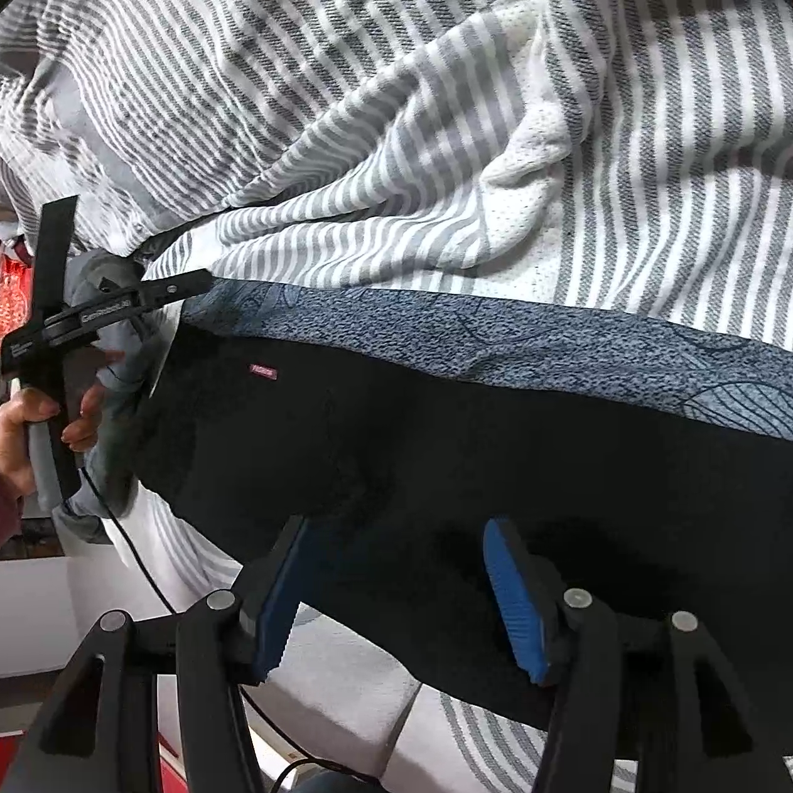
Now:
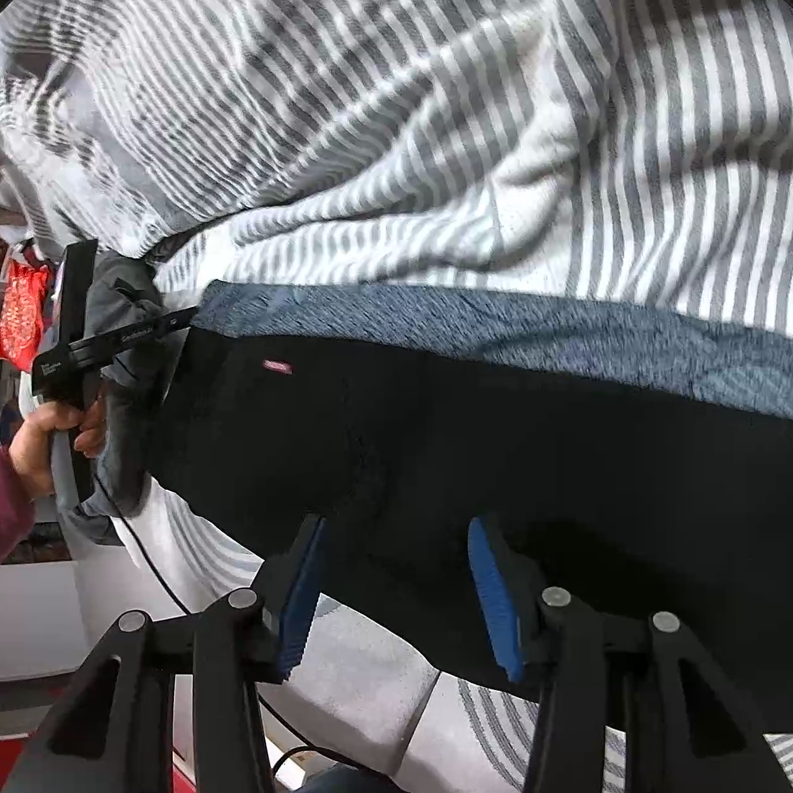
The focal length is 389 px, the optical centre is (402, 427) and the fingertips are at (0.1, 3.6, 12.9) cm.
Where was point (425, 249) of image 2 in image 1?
[409, 252]
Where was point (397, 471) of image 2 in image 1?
[381, 480]
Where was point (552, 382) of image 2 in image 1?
[539, 397]
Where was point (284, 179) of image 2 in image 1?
[267, 178]
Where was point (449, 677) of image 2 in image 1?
[429, 688]
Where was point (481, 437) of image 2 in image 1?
[466, 451]
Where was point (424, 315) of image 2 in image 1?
[409, 321]
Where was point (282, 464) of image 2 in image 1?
[267, 470]
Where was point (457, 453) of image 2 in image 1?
[441, 465]
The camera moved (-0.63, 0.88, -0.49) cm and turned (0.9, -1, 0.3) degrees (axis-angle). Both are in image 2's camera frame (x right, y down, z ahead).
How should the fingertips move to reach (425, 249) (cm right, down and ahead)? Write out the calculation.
Match in image 1: (409, 252)
Lens distortion: too large to triangulate
Depth by eye ≈ 21.3 cm
Right of the camera ≈ 1.4 cm
Down from the camera ≈ -10.6 cm
Offset = (right, down, depth) − fingertips = (1.4, -10.6, 21.3) − (0.1, 3.6, 12.9) = (1.3, -14.2, 8.4) cm
Between the fingers? no
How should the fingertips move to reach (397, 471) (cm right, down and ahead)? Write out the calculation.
Match in image 1: (381, 480)
Lens distortion: too large to triangulate
Depth by eye ≈ 20.2 cm
Right of the camera = (x − centre x) × depth ÷ focal length = (397 − 402) × 20.2 ÷ 389 = -0.3 cm
Down from the camera = (y − centre y) × depth ÷ focal length = (471 − 427) × 20.2 ÷ 389 = 2.3 cm
Offset = (right, down, depth) − fingertips = (-0.3, 2.3, 20.2) − (0.1, 3.6, 12.9) = (-0.4, -1.3, 7.3) cm
Between the fingers? no
